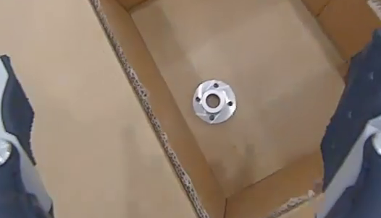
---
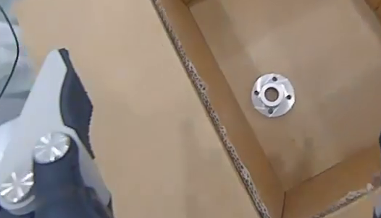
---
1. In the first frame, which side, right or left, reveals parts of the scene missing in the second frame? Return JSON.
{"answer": "right"}
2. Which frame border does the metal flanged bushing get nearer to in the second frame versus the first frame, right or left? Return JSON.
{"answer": "right"}
